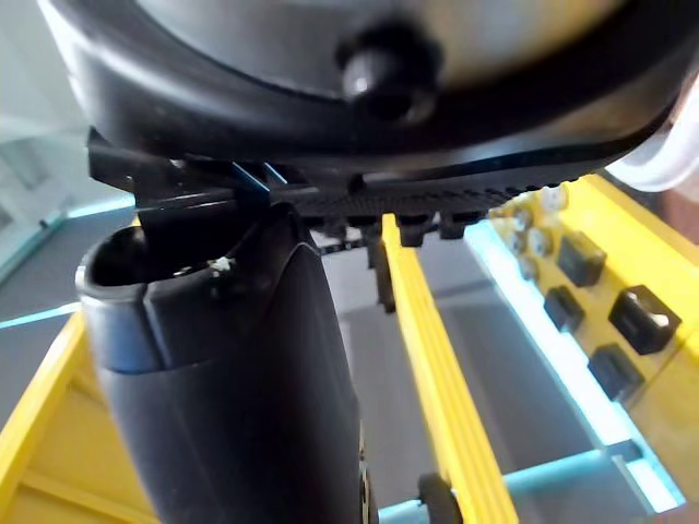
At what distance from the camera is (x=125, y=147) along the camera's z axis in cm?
6.6

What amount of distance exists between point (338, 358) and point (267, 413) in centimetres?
2.7

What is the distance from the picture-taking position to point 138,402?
5.4cm

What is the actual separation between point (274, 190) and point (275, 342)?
3.4cm

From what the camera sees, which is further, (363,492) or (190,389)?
(363,492)

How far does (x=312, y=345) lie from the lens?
7.3 cm

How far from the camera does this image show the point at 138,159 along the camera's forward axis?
6.9cm

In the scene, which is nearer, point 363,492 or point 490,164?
point 490,164

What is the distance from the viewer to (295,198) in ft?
0.261

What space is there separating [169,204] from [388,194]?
0.157 ft

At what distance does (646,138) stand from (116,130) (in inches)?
4.11

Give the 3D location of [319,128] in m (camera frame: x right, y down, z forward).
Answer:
(-0.006, -0.024, 0.057)

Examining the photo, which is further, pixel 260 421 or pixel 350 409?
pixel 350 409

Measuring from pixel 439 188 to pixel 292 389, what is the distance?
0.054 m

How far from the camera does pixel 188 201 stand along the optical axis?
0.224ft

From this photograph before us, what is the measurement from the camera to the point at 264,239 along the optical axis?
0.209 ft

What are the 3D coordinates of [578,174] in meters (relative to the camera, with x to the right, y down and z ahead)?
(0.049, -0.021, 0.074)

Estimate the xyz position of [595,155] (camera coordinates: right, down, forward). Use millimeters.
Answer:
(49, -23, 67)

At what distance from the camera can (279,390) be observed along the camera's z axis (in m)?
0.061

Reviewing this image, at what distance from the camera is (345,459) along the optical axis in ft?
0.258
